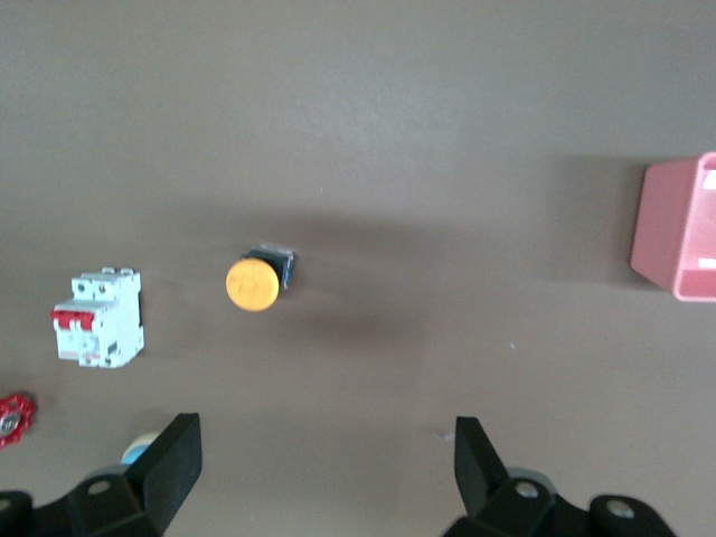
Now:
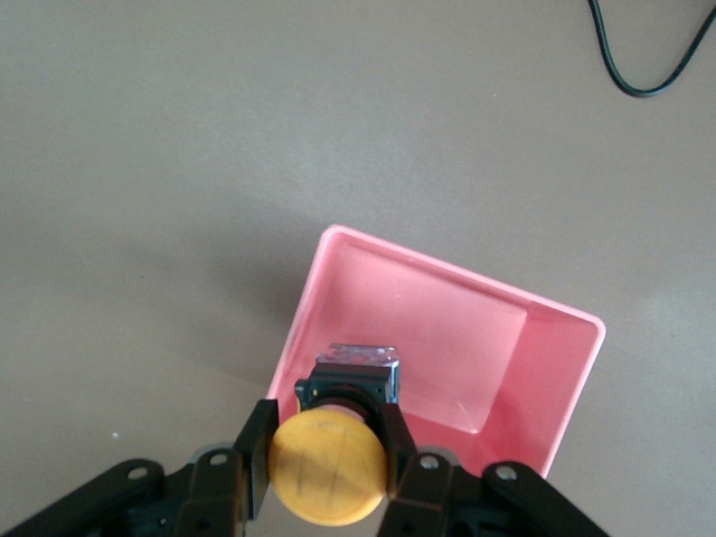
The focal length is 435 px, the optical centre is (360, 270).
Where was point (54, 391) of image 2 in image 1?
[467, 329]
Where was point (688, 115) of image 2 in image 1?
out of view
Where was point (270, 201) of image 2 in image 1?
[589, 154]
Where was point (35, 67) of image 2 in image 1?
[407, 115]
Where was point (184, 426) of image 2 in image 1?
[559, 326]
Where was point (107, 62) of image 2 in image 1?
[455, 93]
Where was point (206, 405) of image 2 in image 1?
[571, 307]
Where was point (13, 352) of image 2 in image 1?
[436, 312]
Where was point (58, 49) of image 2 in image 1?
[420, 96]
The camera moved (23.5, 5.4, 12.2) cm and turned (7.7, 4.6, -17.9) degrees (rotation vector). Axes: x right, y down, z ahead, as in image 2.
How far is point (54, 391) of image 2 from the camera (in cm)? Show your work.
Same point in image 1: (467, 329)
Lens distortion: small
Without the rotation = (467, 329) rotated by (-7.7, -4.6, 17.9) degrees = (401, 413)
Parallax in x = 401 - 54 = 347 px
Pixels from centre = 401 - 360 = 41 px
Depth = (focal length × move right - pixels from centre × move ahead) / parallax = (435 × 23.5 - 41 × 12.2) / 347 = (10222.5 - 500.2) / 347 = 9722.3 / 347 = 28.0 cm
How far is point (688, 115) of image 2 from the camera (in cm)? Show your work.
Same point in image 1: out of view, so can't triangulate
Estimated depth ≈ 26.7 cm
